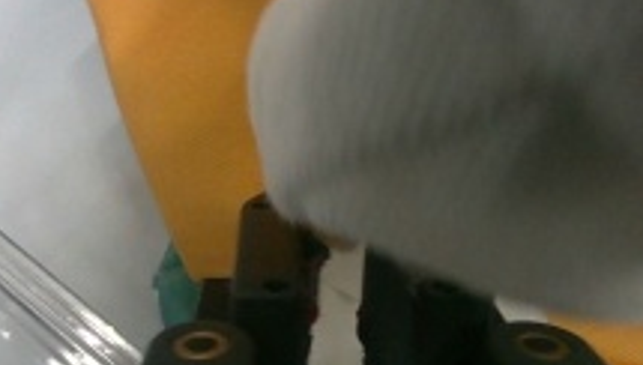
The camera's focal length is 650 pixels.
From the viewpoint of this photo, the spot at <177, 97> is 16.2 cm away.
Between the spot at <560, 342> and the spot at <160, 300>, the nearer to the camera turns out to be the spot at <560, 342>.
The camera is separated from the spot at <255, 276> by 8.4 cm.
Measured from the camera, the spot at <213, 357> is 7.1 cm away.
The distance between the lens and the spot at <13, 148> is 19.2 cm.
